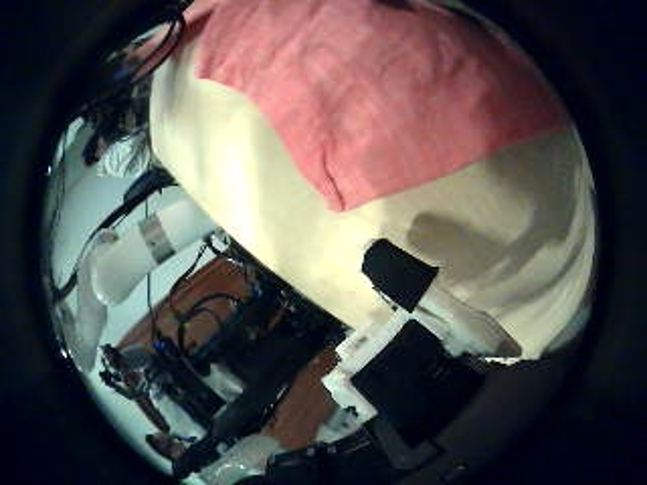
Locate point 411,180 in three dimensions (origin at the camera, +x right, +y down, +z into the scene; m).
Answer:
(0.044, -0.027, 0.062)

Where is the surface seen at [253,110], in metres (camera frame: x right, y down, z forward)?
(-0.047, -0.093, 0.084)

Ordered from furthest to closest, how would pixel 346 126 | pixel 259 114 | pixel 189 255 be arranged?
pixel 189 255, pixel 259 114, pixel 346 126

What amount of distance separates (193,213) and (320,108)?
30.9 cm

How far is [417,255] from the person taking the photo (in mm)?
82

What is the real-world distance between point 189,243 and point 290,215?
0.909 feet

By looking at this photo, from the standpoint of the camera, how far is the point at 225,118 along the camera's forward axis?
10.0 cm

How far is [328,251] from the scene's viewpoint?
0.12 metres

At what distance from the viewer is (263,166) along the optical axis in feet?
0.35

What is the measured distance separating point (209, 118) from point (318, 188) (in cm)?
15.0

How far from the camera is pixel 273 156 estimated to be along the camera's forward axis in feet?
0.32

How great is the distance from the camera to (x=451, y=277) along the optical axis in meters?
0.07

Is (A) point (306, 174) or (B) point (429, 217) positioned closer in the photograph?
(B) point (429, 217)

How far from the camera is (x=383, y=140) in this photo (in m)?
0.06

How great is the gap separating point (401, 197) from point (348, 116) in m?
0.05

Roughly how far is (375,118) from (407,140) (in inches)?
0.70

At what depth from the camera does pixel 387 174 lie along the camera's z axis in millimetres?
67

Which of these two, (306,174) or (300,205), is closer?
(306,174)

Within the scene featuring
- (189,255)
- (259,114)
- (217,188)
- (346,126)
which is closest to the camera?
(346,126)

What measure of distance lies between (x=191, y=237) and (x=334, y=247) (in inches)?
11.83

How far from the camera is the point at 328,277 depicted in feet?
0.45

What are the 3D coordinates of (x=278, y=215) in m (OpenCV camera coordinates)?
(-0.035, -0.020, 0.129)

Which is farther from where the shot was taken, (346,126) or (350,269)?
(350,269)
